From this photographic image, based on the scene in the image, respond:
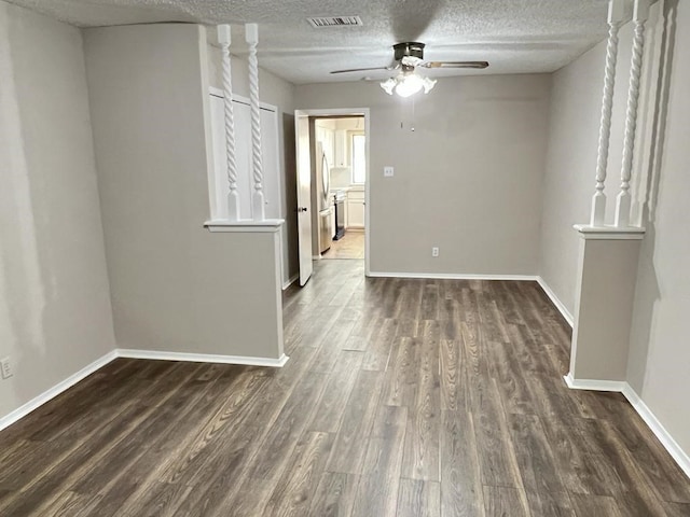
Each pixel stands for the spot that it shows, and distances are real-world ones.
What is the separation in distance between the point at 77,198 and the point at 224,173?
1.27 metres

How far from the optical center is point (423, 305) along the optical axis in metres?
5.04

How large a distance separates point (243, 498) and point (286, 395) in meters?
0.98

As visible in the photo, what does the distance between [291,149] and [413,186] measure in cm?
157

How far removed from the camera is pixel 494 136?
5.76 metres

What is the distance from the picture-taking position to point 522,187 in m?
5.82

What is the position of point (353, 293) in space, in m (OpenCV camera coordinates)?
(0.09, 0.39, 5.53)

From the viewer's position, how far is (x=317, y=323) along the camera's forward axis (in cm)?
454

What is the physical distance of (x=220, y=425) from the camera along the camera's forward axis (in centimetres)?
282

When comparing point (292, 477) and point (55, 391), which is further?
point (55, 391)

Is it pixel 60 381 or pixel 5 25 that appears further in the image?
pixel 60 381

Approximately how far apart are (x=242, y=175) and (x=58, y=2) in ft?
6.83

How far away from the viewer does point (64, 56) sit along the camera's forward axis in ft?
10.5

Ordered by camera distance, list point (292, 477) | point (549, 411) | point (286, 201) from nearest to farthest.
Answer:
point (292, 477)
point (549, 411)
point (286, 201)

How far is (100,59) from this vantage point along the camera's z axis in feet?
11.1

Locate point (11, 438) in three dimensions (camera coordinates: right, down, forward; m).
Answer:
(-1.81, 0.98, 2.69)

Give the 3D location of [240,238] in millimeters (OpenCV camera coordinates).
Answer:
(-733, -140, 3490)

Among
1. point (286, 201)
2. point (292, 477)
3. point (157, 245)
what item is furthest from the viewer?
point (286, 201)

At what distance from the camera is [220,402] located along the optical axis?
3094 millimetres

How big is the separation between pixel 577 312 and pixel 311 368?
6.02 ft

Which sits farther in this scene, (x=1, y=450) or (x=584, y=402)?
(x=584, y=402)

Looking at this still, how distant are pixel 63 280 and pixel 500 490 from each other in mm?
2897

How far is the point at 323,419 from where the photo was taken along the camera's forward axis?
2883 mm
